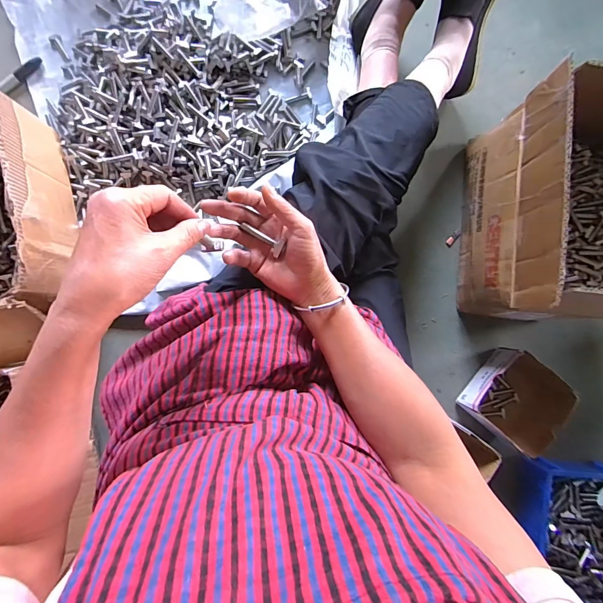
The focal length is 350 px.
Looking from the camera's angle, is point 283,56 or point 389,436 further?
point 283,56

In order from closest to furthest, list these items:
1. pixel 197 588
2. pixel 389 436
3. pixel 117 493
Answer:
pixel 197 588
pixel 117 493
pixel 389 436

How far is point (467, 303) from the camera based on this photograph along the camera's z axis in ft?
2.187

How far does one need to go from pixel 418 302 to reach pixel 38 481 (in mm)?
651

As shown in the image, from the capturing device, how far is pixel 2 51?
0.672m

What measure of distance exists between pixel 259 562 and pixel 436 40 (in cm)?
78.9

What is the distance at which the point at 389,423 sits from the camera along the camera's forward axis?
1.129ft

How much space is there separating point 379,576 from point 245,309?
26.8 cm

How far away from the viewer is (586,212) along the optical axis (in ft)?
1.983

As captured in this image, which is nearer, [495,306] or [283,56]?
[495,306]

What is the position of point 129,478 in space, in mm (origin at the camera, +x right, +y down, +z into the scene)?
(-115, 118, 232)

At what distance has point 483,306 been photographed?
24.65 inches

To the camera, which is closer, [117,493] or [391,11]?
[117,493]

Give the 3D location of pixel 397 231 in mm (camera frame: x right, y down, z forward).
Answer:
(200, -146, 728)

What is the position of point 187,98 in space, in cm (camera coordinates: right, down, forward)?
(-21.3, -37.7, 64.9)

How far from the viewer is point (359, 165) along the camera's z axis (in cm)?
42.8

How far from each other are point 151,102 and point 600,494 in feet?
3.505

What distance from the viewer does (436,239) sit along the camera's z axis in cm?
72.5

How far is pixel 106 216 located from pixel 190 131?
505 millimetres

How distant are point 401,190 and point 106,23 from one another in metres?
0.656

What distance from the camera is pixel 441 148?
722 millimetres

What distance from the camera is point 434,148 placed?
73.1 centimetres

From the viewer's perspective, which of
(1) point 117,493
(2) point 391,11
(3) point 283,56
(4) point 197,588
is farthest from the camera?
(3) point 283,56
